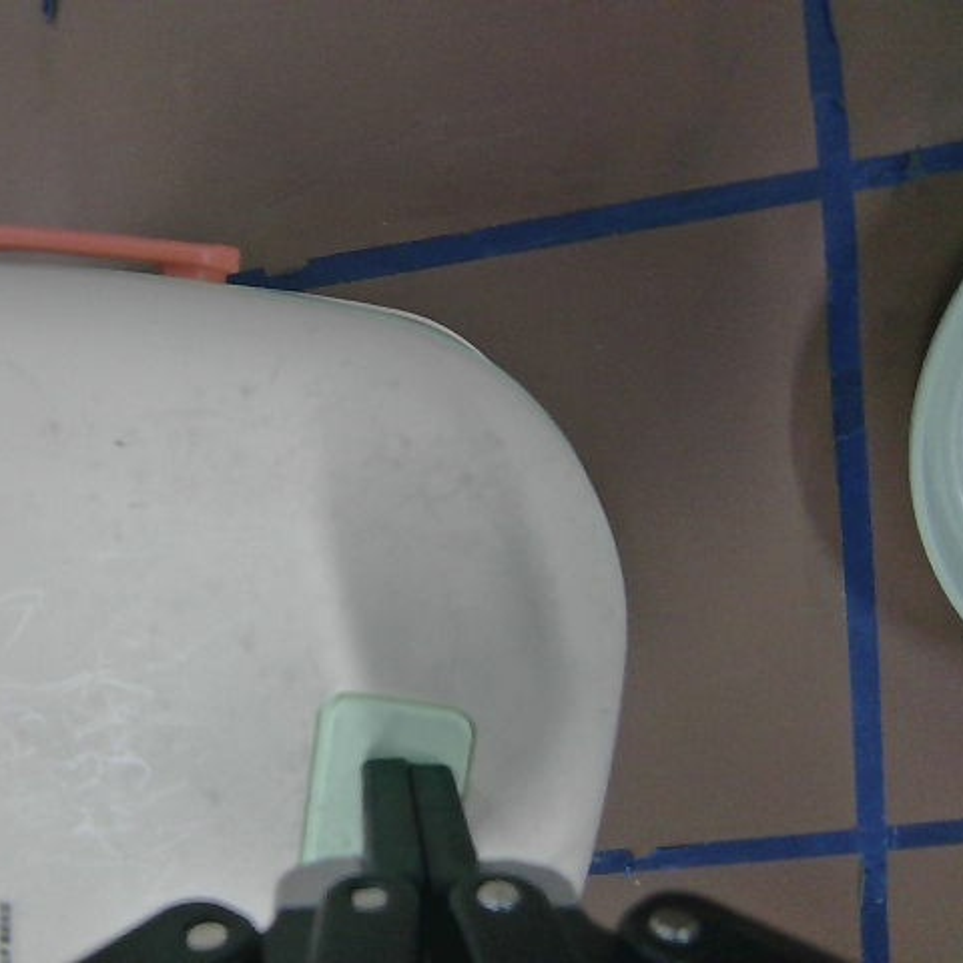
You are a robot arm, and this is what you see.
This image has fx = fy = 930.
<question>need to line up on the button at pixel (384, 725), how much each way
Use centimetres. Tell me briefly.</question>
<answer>The offset is 0.5 centimeters left and 1.8 centimeters up.</answer>
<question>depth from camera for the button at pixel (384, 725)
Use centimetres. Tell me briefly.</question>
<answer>The button at pixel (384, 725) sits about 15.6 centimeters away.</answer>
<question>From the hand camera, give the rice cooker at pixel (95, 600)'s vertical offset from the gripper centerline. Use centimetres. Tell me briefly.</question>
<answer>Looks like 3.9 centimeters up.</answer>
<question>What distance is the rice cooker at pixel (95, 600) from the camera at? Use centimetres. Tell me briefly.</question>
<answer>Estimated at 15.6 centimeters.</answer>
